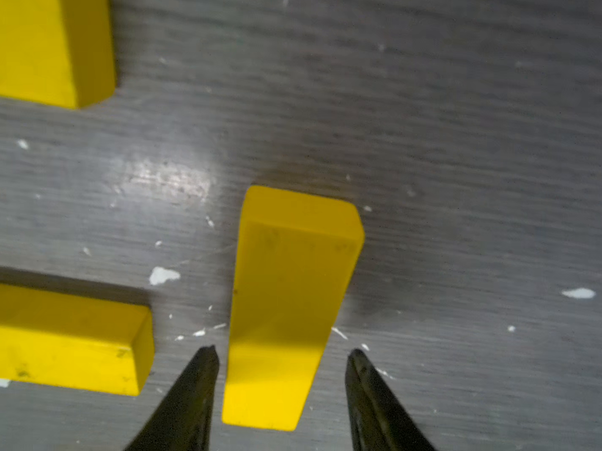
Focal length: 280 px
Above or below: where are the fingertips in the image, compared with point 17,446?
above

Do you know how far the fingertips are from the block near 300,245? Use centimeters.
5.0

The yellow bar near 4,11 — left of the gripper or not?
yes

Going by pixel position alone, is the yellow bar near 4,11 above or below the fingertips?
above

